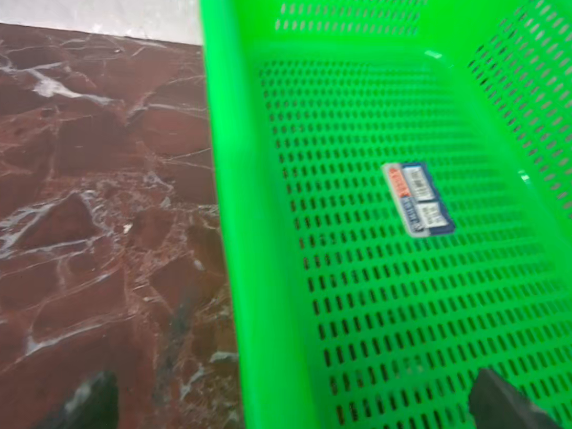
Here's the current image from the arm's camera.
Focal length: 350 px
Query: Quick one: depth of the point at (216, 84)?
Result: 14.0 centimeters
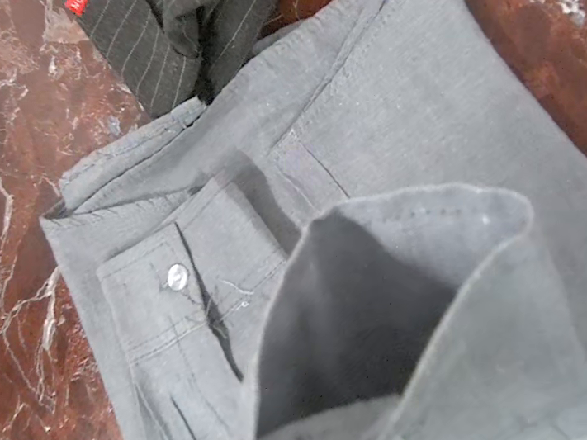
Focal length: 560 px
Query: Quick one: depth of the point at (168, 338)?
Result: 27.5 centimeters
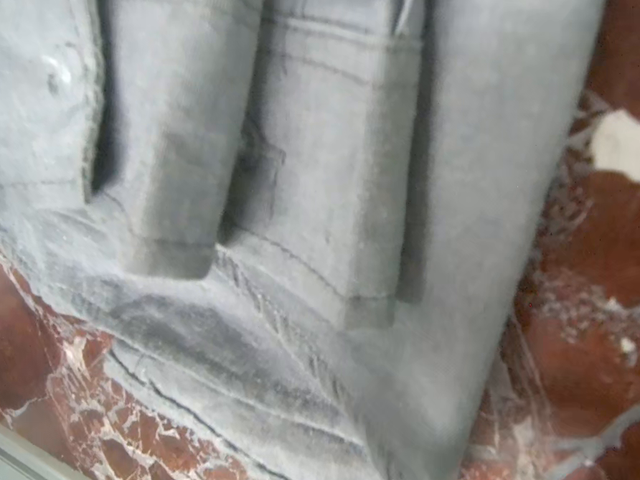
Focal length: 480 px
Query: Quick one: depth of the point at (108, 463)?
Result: 23.0 centimeters
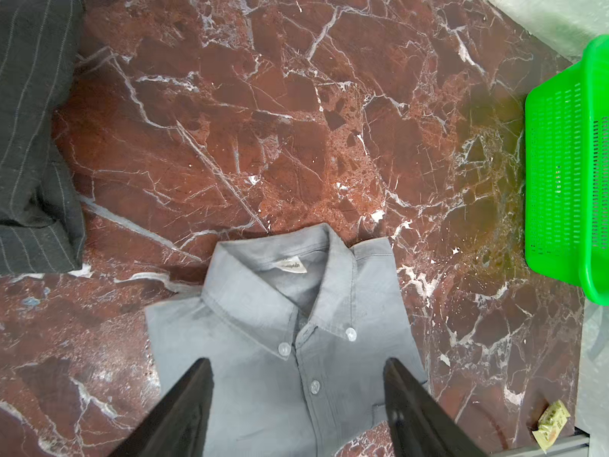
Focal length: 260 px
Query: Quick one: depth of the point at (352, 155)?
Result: 33.4 centimeters
